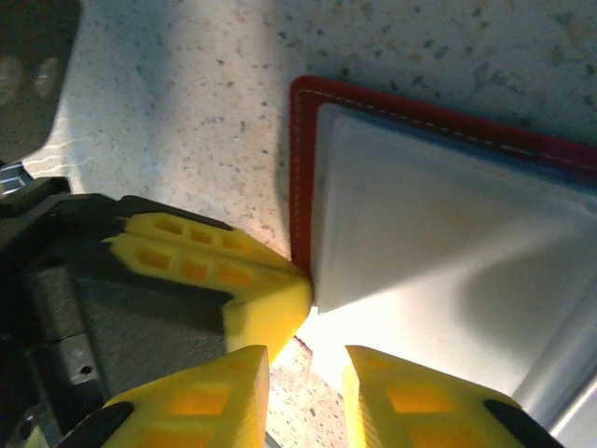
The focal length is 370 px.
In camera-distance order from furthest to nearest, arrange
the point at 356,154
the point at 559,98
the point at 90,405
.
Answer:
1. the point at 90,405
2. the point at 356,154
3. the point at 559,98

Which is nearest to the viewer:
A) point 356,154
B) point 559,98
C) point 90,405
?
point 559,98

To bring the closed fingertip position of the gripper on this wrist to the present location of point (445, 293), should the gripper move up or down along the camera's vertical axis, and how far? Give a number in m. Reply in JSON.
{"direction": "up", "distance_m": 0.020}

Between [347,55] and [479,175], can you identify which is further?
[347,55]

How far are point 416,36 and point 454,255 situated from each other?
0.152 ft

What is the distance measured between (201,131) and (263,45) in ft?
0.168

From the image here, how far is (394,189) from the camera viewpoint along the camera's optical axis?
0.081m

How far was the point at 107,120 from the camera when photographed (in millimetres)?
212

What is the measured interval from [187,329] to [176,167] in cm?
10.2

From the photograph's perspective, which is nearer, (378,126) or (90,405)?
(378,126)

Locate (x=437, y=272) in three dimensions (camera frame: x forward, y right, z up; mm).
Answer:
(82, 31, -10)

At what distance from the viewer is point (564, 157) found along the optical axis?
64 millimetres

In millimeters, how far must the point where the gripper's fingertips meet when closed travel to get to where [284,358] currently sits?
82

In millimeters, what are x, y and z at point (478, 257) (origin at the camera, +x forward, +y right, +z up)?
(74, 36, -6)

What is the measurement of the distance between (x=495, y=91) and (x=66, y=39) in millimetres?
107

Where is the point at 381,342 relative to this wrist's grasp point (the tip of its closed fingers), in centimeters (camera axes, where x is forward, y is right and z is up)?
(1.1, 2.2, 0.2)

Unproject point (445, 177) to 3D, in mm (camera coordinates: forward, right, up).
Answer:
(72, 29, 10)

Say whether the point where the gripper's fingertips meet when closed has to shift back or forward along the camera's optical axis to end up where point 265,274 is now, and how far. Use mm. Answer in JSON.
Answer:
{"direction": "forward", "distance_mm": 19}

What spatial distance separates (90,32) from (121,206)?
122 millimetres

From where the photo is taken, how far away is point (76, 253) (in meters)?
0.092

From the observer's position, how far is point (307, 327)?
14.0cm

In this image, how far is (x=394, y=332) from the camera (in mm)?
99

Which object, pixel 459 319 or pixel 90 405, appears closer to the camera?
pixel 459 319

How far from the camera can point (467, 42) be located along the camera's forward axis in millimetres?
69

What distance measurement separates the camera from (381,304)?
3.87 inches

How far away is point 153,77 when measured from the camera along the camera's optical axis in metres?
0.156

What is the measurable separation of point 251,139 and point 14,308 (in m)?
0.082
